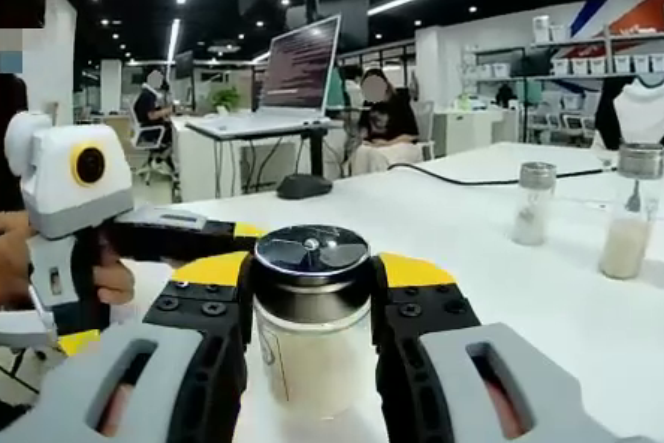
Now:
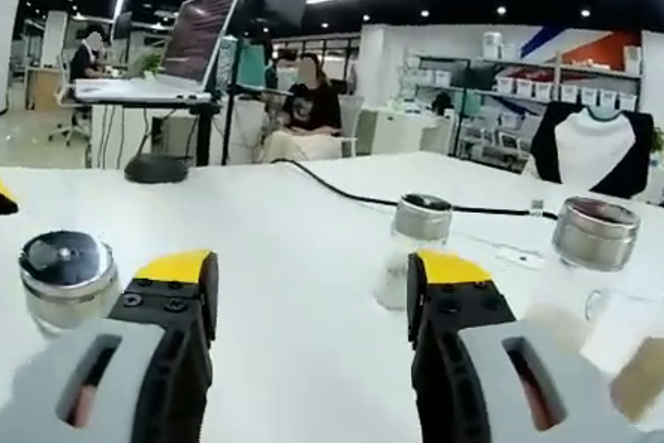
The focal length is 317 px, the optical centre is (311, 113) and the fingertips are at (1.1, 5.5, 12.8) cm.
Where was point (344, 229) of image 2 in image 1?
[471, 206]
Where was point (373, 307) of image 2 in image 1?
[514, 247]
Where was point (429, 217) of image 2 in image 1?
[546, 172]
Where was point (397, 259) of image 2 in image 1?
[528, 206]
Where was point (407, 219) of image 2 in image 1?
[529, 177]
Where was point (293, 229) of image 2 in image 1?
[438, 211]
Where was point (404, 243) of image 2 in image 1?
[530, 195]
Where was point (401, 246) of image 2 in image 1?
[531, 196]
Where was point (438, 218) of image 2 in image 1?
[551, 172]
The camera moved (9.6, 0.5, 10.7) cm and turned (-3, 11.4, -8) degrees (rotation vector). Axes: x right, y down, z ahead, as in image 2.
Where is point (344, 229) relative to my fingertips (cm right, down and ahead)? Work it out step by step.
Match in image 1: (471, 206)
Lens distortion: too large to triangulate
Estimated depth ≈ 36.2 cm
Right of the camera ≈ 3.9 cm
Down from the camera ≈ 14.0 cm
From the fingertips = (right, down, depth) - fingertips = (3.9, 14.0, 36.2) - (1.1, 5.5, 12.8) = (2.8, 8.5, 23.4) cm
Would closing now pinch that exact spot? no
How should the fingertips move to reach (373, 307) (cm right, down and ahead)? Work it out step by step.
Match in image 1: (514, 247)
Lens distortion: too large to triangulate
Estimated depth ≈ 21.2 cm
Right of the camera ≈ 4.8 cm
Down from the camera ≈ 15.3 cm
From the fingertips = (right, down, depth) - fingertips = (4.8, 15.3, 21.2) - (1.1, 5.5, 12.8) = (3.7, 9.8, 8.4) cm
Would closing now pinch that exact spot? no
